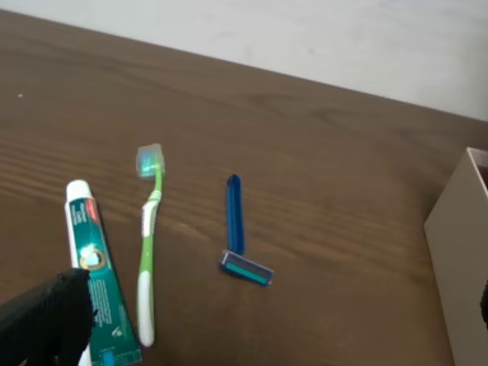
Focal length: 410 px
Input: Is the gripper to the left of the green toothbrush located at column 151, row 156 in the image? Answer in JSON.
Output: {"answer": false}
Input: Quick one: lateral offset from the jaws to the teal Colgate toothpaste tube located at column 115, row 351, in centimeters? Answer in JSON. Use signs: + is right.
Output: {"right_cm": -9.3}
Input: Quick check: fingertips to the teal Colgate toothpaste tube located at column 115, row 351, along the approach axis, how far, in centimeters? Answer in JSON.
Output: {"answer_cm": 8.5}
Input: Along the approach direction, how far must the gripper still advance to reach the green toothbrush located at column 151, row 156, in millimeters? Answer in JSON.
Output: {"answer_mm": 256}
